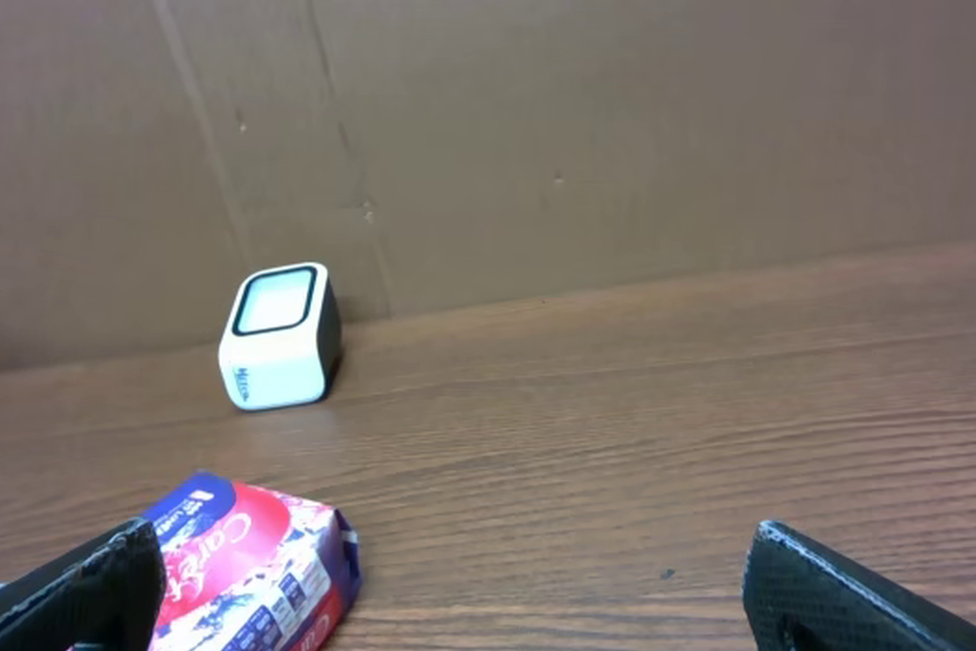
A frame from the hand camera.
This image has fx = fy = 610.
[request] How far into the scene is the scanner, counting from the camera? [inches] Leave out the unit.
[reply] 20.1
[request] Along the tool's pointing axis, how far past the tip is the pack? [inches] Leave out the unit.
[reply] 5.4
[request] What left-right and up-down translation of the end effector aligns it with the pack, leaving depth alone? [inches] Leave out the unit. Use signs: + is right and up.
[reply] [-3.9, -5.7]
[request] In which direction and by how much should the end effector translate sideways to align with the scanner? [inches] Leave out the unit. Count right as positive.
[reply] -5.8
